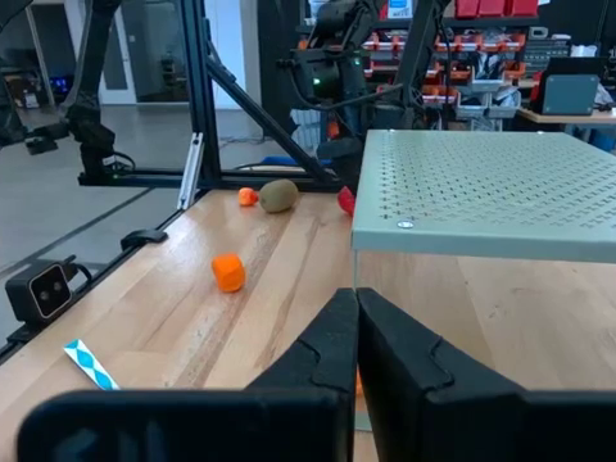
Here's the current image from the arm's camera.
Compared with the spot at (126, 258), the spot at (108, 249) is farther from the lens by 78.3 inches.
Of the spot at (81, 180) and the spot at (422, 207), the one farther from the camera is the spot at (81, 180).
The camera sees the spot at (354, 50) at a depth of 22.2 inches.
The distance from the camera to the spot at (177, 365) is 13.9 inches.
